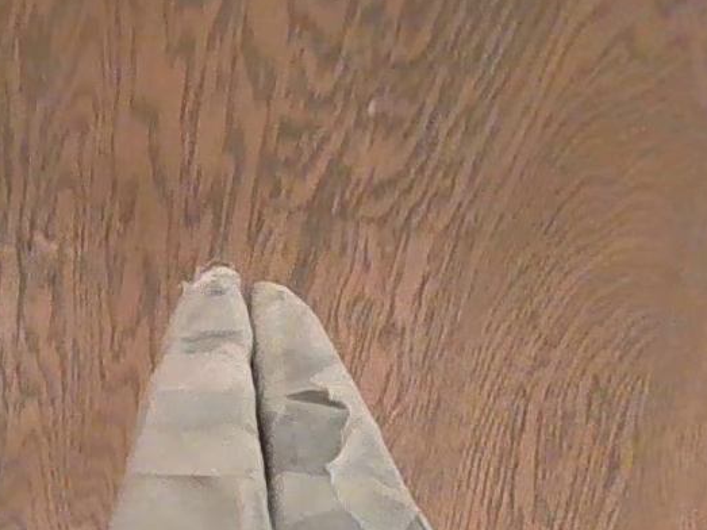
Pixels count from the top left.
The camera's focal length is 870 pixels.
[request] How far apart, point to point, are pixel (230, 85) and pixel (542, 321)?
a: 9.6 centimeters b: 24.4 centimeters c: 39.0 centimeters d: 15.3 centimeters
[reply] b
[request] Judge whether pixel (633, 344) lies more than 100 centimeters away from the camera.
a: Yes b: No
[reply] b
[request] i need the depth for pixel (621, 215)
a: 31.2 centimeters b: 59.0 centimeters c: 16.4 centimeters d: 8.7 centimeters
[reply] b
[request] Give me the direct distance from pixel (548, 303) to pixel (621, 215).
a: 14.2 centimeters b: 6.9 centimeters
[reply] b
